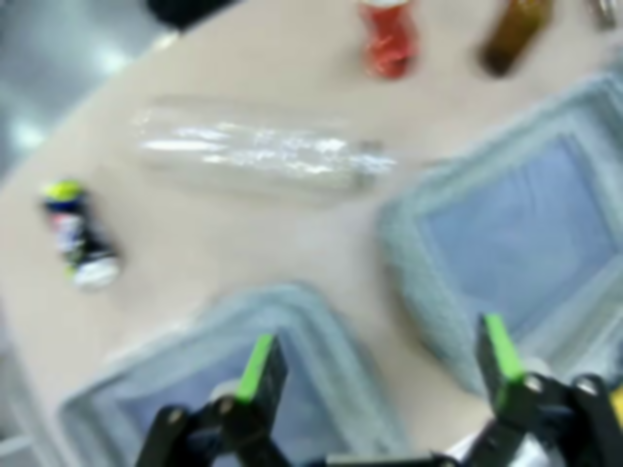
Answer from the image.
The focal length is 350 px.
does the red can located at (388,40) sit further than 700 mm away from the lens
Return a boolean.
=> false
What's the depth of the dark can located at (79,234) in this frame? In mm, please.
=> approximately 317 mm
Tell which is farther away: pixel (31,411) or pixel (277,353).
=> pixel (31,411)
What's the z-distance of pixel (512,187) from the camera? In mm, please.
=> approximately 321 mm
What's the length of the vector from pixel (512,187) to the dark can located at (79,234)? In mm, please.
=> approximately 454 mm
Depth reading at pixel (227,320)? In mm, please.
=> approximately 313 mm
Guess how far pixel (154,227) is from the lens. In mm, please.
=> approximately 355 mm
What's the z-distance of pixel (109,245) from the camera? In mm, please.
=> approximately 342 mm
